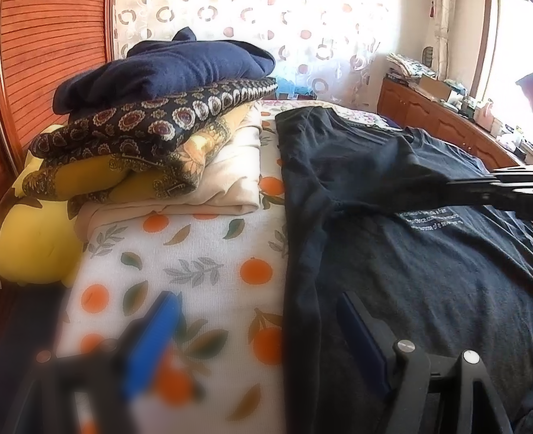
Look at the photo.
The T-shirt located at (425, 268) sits 0.169 meters from the camera.
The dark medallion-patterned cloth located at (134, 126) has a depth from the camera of 0.121 meters.
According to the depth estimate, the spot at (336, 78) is 1.843 meters from the camera.
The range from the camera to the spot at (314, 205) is 0.188 meters.
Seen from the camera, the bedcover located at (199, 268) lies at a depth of 0.157 meters.
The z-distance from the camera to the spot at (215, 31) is 1.479 meters.
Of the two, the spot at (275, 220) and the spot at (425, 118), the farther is the spot at (425, 118).
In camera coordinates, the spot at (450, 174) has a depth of 0.320 meters.
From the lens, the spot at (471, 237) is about 0.203 meters away.
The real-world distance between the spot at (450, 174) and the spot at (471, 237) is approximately 0.166 meters.
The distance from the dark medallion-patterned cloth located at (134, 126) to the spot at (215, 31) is 1.939 meters.
